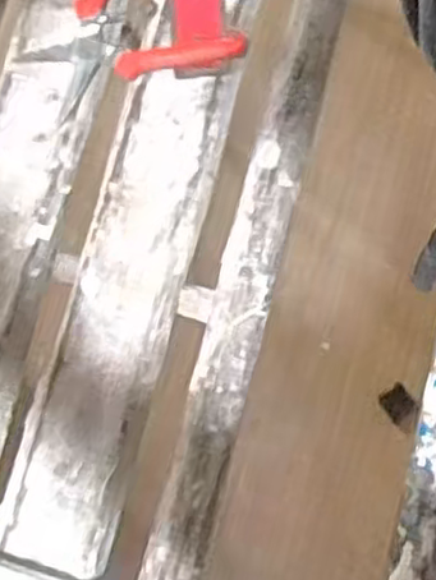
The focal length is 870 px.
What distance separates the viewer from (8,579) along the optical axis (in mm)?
611

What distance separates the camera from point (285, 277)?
231.3 cm

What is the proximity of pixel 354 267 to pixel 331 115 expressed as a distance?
0.415 metres

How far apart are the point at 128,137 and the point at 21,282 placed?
13.1 centimetres

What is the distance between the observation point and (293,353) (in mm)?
2298

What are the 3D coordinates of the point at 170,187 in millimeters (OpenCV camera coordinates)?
(-35, -76, 640)

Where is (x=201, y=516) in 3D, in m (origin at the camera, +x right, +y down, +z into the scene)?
(-0.011, 0.153, 0.625)

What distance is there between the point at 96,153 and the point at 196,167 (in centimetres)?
58.0

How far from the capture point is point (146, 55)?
62.5 centimetres

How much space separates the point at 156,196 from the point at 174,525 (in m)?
0.228

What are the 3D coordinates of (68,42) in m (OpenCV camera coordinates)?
(-0.115, -0.189, 0.654)

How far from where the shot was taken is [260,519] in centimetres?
221.6

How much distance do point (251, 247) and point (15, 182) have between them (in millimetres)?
180

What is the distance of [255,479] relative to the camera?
2246 millimetres

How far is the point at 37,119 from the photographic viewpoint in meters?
0.647

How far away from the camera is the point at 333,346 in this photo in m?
2.296

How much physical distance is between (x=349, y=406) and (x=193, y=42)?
1.783 metres

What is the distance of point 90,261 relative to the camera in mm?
643
